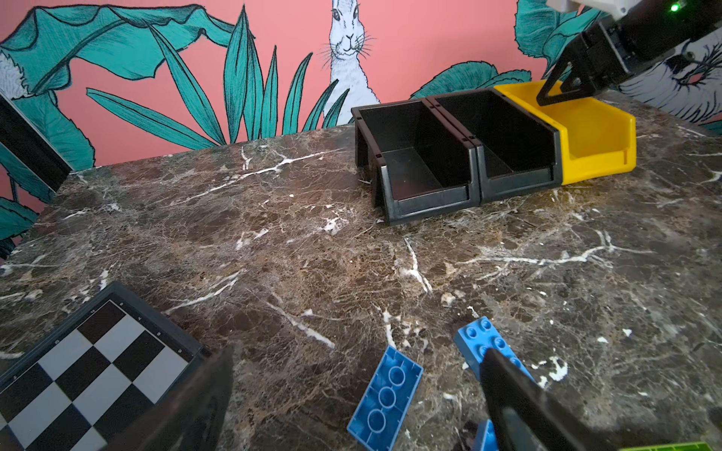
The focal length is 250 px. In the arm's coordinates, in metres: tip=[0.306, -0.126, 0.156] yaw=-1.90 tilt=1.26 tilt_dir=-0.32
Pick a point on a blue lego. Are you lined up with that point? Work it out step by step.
Blue lego: at (374, 425)
Where the gripper would land if lowered straight down: (354, 427)
Offset right in the image ≈ 0.014 m
Offset up in the image ≈ 0.000 m
Image right, in the arm's axes = (cos(yaw), sin(yaw)) = (cos(-1.90), sin(-1.90)) = (-0.323, -0.946)
Image up, in the arm's axes = (-sin(yaw), cos(yaw)) = (0.946, -0.323)
Move = offset right · image right + offset up · image up = 0.014 · (-0.323, -0.946) + 0.000 · (0.946, -0.323) = (-0.005, -0.013) m
Target = tip + move = (0.306, -0.126) + (-0.005, -0.013) = (0.301, -0.139) m
Length of the move = √((-0.005)² + (-0.013)²) = 0.014 m
Lined up (within 0.02 m)? 0.014 < 0.02, so yes
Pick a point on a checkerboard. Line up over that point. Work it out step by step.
Checkerboard: at (94, 376)
Where the gripper would land if lowered straight down: (354, 427)
Offset right in the image ≈ -0.198 m
Offset up in the image ≈ 0.028 m
Image right, in the arm's axes = (cos(yaw), sin(yaw)) = (cos(-1.90), sin(-1.90)) = (-0.323, -0.946)
Image up, in the arm's axes = (-sin(yaw), cos(yaw)) = (0.946, -0.323)
Move = offset right · image right + offset up · image up = -0.198 · (-0.323, -0.946) + 0.028 · (0.946, -0.323) = (0.090, 0.178) m
Target = tip + move = (0.306, -0.126) + (0.090, 0.178) = (0.396, 0.052) m
Length of the move = √(0.090² + 0.178²) = 0.199 m
Already lined up (within 0.02 m)? 0.199 ≥ 0.02, so no
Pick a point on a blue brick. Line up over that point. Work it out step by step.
Blue brick: at (477, 337)
Where the gripper would land if lowered straight down: (354, 427)
Offset right in the image ≈ 0.106 m
Offset up in the image ≈ 0.056 m
Image right, in the arm's axes = (cos(yaw), sin(yaw)) = (cos(-1.90), sin(-1.90)) = (-0.323, -0.946)
Image up, in the arm's axes = (-sin(yaw), cos(yaw)) = (0.946, -0.323)
Move = offset right · image right + offset up · image up = 0.106 · (-0.323, -0.946) + 0.056 · (0.946, -0.323) = (0.019, -0.118) m
Target = tip + move = (0.306, -0.126) + (0.019, -0.118) = (0.325, -0.244) m
Length of the move = √(0.019² + (-0.118)²) = 0.120 m
Already lined up (within 0.02 m)? 0.120 ≥ 0.02, so no
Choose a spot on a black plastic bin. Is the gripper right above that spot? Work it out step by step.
Black plastic bin: at (419, 158)
Where the gripper would land if lowered straight down: (354, 427)
Offset right in the image ≈ 0.111 m
Offset up in the image ≈ 0.332 m
Image right, in the arm's axes = (cos(yaw), sin(yaw)) = (cos(-1.90), sin(-1.90)) = (-0.323, -0.946)
Image up, in the arm's axes = (-sin(yaw), cos(yaw)) = (0.946, -0.323)
Move = offset right · image right + offset up · image up = 0.111 · (-0.323, -0.946) + 0.332 · (0.946, -0.323) = (0.278, -0.212) m
Target = tip + move = (0.306, -0.126) + (0.278, -0.212) = (0.584, -0.338) m
Length of the move = √(0.278² + (-0.212)²) = 0.350 m
Lined up (within 0.02 m)? 0.350 ≥ 0.02, so no
